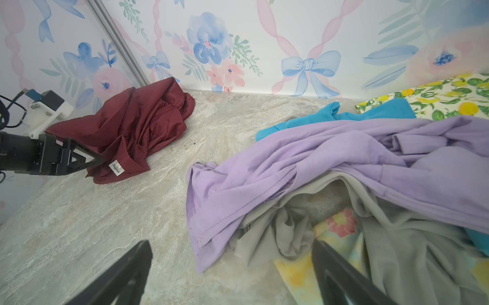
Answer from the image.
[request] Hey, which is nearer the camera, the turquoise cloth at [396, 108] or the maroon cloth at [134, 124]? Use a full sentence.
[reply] The nearer to the camera, of the turquoise cloth at [396, 108] and the maroon cloth at [134, 124], is the turquoise cloth.
